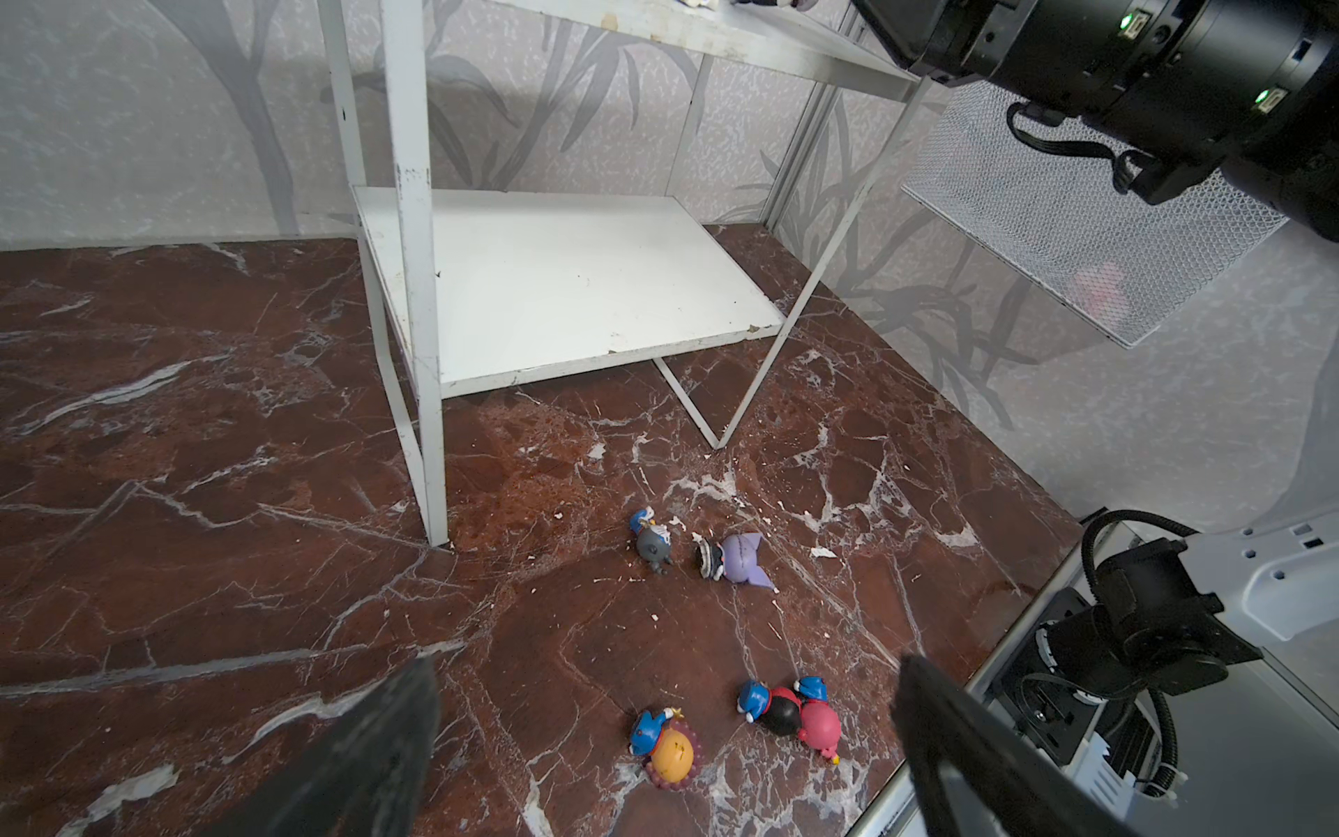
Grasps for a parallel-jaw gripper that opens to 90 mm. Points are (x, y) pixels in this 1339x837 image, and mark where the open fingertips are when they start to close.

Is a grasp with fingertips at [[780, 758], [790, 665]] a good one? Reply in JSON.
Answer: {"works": true}

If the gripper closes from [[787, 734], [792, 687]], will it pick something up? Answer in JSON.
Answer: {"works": false, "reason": "too_narrow"}

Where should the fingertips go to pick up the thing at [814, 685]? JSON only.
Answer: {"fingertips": [[787, 761], [792, 665]]}

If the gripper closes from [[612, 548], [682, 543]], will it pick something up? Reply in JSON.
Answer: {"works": true}

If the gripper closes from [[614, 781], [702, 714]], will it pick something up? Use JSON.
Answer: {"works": true}

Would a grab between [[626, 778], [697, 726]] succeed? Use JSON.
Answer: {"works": true}

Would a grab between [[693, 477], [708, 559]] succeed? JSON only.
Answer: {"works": false, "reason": "finger_hits_object"}

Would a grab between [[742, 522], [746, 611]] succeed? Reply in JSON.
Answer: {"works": true}

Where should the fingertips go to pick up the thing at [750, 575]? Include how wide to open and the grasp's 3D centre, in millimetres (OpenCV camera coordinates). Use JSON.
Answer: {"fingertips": [[720, 525], [750, 617]], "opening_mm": 81, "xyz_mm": [60, 127, 418]}

